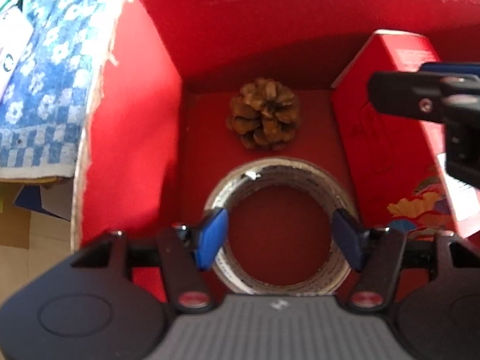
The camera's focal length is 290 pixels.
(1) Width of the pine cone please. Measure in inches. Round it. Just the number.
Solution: 2
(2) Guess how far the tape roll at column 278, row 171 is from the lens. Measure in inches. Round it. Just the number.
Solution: 7
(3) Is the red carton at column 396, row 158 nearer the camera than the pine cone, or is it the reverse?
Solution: red carton
